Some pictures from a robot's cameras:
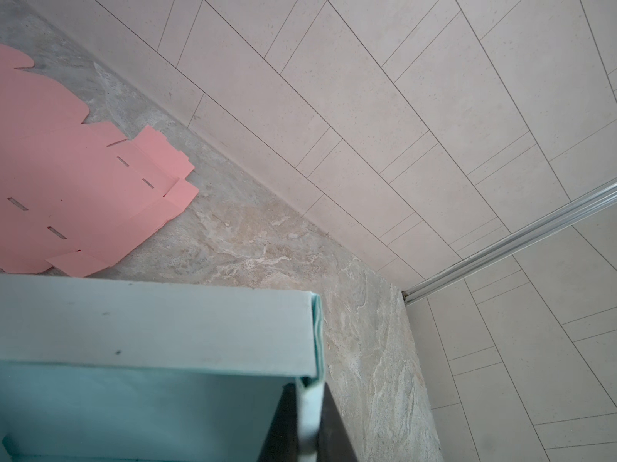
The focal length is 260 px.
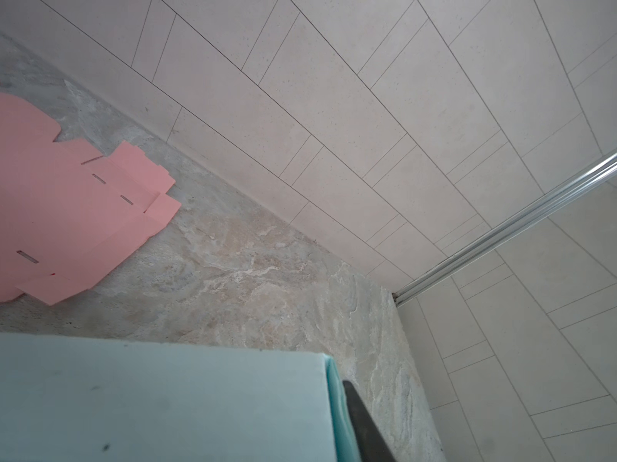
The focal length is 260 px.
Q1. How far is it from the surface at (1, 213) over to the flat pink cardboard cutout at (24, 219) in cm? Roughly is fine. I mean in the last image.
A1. 2 centimetres

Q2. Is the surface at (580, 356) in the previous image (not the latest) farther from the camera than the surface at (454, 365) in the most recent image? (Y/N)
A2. N

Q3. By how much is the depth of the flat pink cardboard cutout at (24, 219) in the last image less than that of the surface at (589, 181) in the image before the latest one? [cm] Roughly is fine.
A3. 36 centimetres

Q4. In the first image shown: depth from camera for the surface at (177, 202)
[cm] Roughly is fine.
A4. 42 centimetres

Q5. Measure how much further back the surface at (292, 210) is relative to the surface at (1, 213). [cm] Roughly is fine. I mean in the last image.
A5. 41 centimetres

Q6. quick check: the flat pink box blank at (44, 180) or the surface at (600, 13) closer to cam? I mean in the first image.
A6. The flat pink box blank at (44, 180)

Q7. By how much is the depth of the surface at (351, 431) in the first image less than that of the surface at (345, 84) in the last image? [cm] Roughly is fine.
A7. 12 centimetres

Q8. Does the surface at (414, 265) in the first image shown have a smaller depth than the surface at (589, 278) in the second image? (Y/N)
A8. N

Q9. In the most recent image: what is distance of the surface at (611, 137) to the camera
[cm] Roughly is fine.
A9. 62 centimetres

